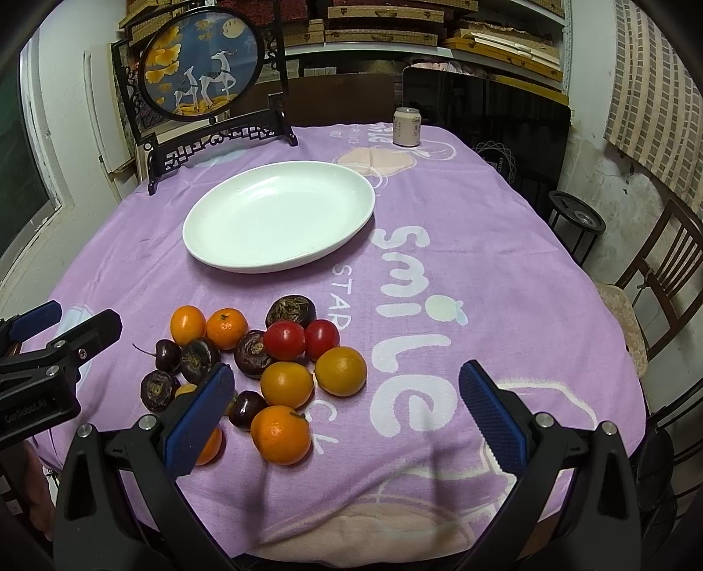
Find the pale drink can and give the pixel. <407, 126>
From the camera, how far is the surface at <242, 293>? 26.6 centimetres
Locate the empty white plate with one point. <280, 215>
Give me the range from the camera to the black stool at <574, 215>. 91.2 centimetres
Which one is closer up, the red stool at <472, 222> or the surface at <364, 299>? not in this picture
